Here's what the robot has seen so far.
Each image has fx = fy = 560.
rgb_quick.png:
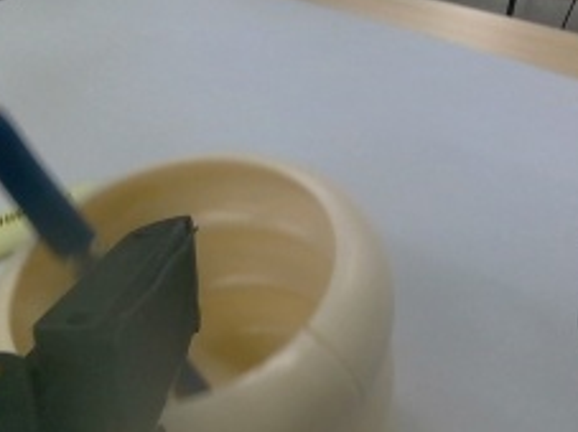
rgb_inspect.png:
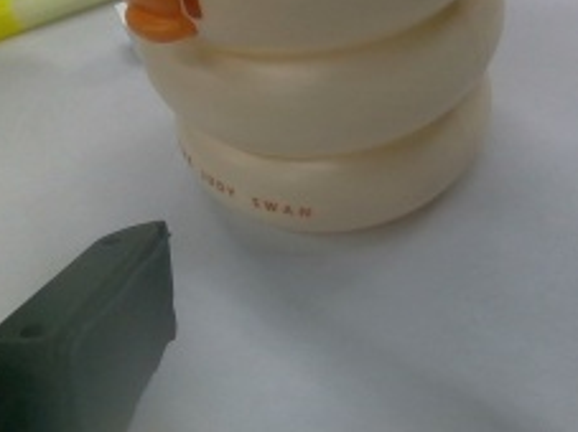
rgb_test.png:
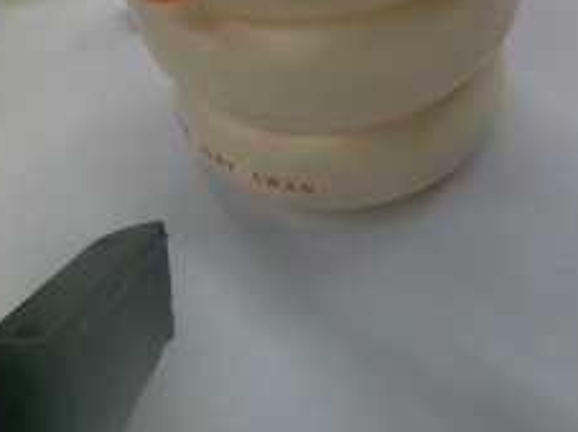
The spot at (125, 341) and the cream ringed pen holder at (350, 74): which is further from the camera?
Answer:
The cream ringed pen holder at (350, 74).
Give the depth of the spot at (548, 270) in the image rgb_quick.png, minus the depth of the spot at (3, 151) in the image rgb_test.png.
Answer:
0.035 m.
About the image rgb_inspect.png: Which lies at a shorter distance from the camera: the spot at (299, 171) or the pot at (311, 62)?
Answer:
The pot at (311, 62).
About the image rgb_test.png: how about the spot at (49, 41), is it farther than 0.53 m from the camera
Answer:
No.
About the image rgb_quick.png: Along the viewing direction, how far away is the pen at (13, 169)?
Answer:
Around 0.123 m.
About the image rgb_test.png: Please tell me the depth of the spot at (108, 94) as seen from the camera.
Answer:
Around 0.213 m.
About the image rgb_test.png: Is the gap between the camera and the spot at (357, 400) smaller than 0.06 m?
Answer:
No.
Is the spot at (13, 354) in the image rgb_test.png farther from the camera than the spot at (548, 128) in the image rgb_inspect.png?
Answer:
No.
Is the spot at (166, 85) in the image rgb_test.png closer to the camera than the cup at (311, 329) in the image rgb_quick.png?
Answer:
No.
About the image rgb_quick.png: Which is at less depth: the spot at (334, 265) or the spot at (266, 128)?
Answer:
The spot at (334, 265).
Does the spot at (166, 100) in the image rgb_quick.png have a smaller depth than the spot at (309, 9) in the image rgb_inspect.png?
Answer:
No.
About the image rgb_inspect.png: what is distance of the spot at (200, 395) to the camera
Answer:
Around 0.146 m.
